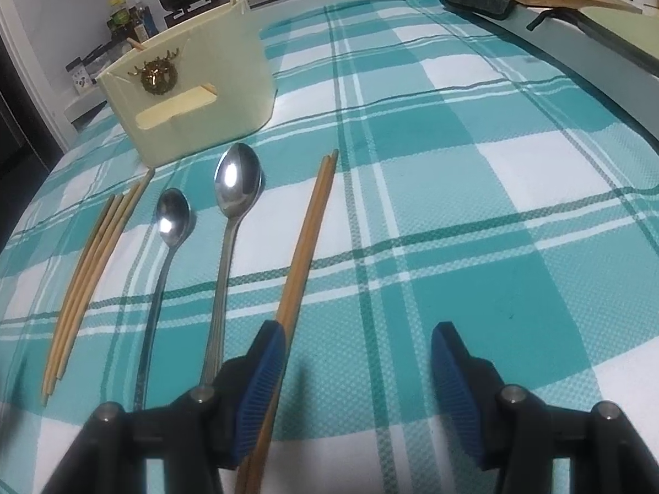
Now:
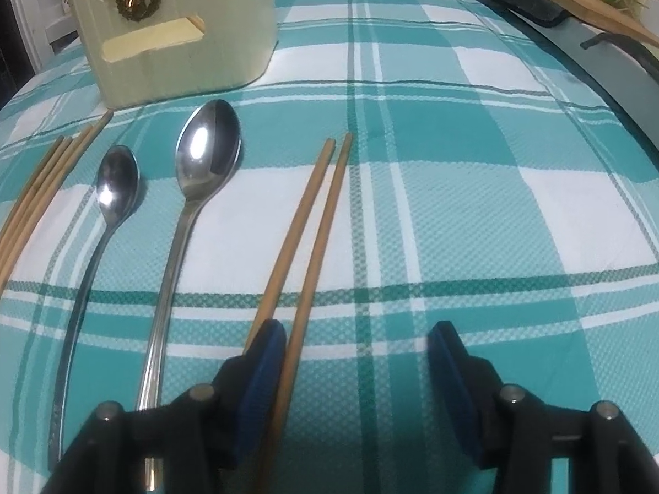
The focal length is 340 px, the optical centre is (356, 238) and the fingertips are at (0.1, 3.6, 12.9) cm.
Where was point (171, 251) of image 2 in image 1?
[221, 254]
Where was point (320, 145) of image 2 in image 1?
[319, 162]
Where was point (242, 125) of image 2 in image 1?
[260, 159]
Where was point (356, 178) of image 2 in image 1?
[348, 180]
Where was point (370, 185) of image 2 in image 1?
[359, 182]
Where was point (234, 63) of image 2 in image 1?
[245, 114]
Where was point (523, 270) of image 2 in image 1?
[479, 216]
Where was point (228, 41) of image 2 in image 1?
[238, 98]
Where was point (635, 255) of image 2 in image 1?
[588, 187]
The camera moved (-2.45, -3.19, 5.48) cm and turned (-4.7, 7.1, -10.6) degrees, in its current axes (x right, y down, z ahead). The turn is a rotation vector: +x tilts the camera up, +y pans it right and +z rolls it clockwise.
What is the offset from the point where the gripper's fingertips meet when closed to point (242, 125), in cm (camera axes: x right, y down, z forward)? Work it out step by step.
In image 1: (260, 159)
Lens distortion: too large to triangulate
Depth: about 20.2 cm
Right of the camera: about -7.3 cm
Down from the camera: about -7.3 cm
Offset = (right, down, depth) - fingertips = (-7.3, -7.3, 20.2) - (0.1, 3.6, 12.9) = (-7.4, -10.9, 7.3) cm
Would the fingertips close on that exact spot? no
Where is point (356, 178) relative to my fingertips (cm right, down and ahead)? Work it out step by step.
In image 1: (348, 180)
Lens distortion: small
With the camera's turn undone = (348, 180) rotated by (4.7, -7.1, 10.6) degrees = (319, 146)
Shift in x = 319 - 356 = -37 px
Pixels from centre = 319 - 356 = -37 px
Depth = (focal length * move right - pixels from centre * move ahead) / shift = (340 * (-2.45) - (-37) * 5.48) / (-37) = (-833 - (-202.76)) / (-37) = -630.24 / (-37) = 17.0 cm
Right of the camera = (x - centre x) * depth / focal length = (356 - 356) * 17.0 / 340 = 0.0 cm
Down from the camera = (y - centre y) * depth / focal length = (178 - 238) * 17.0 / 340 = -3.0 cm
Offset = (right, down, depth) - fingertips = (0.0, -3.0, 17.0) - (0.1, 3.6, 12.9) = (-0.1, -6.6, 4.1) cm
Would the fingertips close on that exact spot? no
